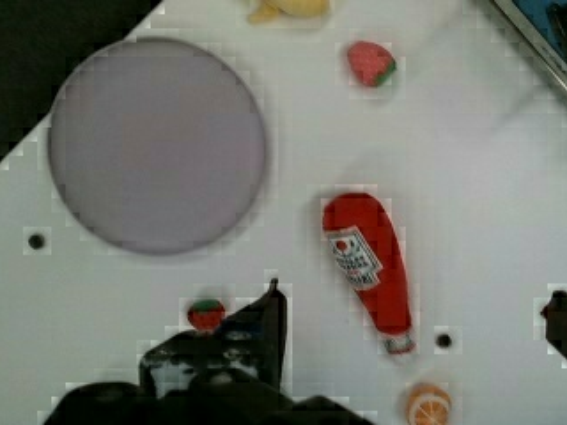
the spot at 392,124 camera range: 63 cm.
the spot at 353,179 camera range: 63 cm.
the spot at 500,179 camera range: 62 cm.
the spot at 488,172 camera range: 62 cm.
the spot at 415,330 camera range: 62 cm.
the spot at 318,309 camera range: 62 cm.
